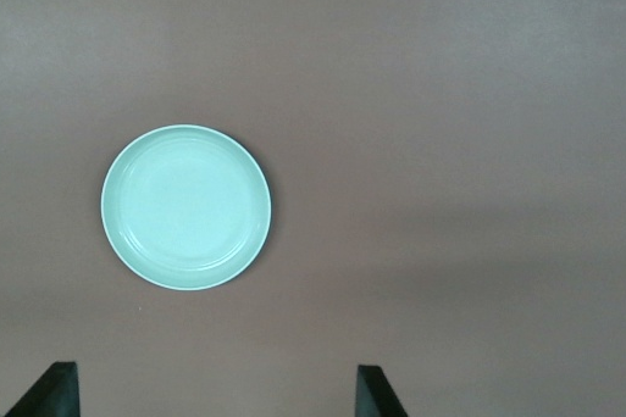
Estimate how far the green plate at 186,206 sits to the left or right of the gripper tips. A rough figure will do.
Left: 3 inches

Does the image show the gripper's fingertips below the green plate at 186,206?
Yes

